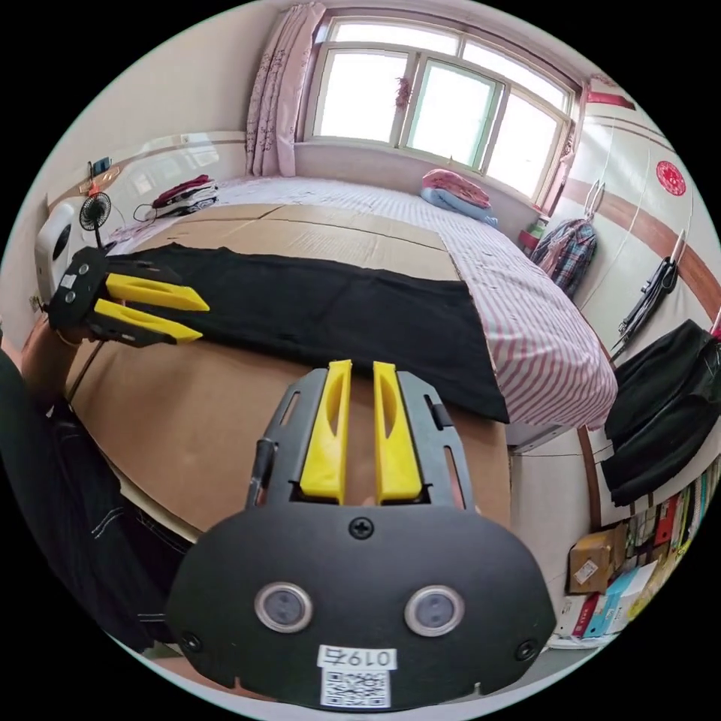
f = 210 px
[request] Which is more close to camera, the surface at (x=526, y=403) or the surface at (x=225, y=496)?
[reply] the surface at (x=225, y=496)
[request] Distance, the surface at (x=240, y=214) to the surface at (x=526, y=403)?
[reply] 139.1 cm
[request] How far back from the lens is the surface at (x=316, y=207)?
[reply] 86.6 cm
